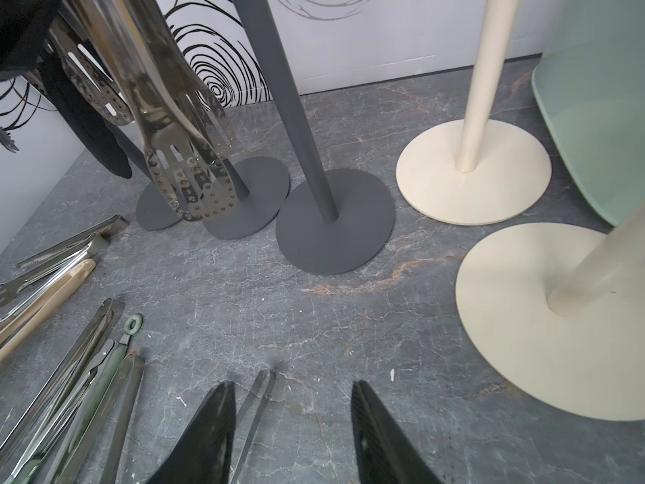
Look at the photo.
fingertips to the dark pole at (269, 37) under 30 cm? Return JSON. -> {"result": true}
